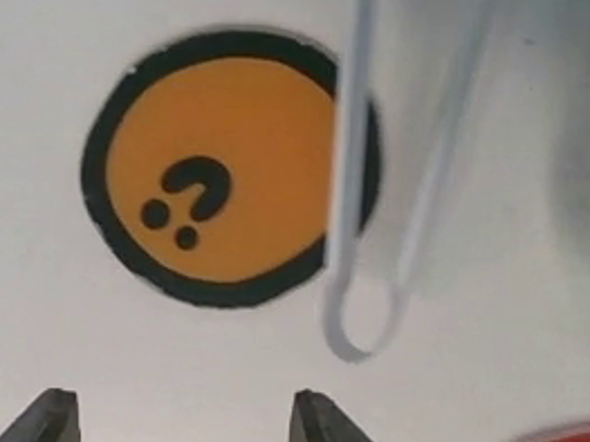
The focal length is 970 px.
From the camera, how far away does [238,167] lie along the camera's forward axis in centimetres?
29.2

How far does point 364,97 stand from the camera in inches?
11.21

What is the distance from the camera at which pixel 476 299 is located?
282 millimetres

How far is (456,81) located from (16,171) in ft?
0.451

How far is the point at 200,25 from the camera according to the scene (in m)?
0.293

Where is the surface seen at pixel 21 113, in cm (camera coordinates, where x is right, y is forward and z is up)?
(-8.7, 30.3, 3.4)

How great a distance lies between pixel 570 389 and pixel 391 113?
93mm

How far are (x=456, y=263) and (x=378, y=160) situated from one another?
1.46 inches

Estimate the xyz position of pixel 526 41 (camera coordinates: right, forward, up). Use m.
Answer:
(0.062, 0.278, 0.049)

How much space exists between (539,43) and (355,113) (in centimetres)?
5.3

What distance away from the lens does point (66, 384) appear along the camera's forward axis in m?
0.304

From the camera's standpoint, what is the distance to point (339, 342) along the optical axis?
28.9 cm

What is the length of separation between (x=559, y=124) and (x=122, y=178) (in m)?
0.128

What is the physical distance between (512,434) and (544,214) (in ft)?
0.208

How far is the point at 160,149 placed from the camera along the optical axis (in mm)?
296

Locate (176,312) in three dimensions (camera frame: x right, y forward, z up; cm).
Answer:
(-3.7, 29.7, -2.9)

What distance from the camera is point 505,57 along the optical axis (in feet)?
0.914

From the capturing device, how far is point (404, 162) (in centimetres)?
28.4
